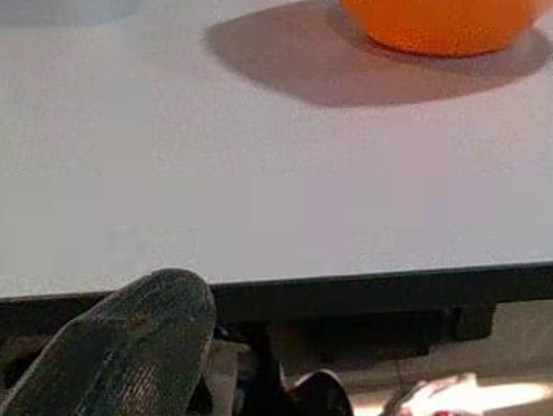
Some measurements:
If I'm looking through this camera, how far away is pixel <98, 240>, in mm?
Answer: 214
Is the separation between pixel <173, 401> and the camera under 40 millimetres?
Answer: No
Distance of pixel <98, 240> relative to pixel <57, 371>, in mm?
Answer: 148
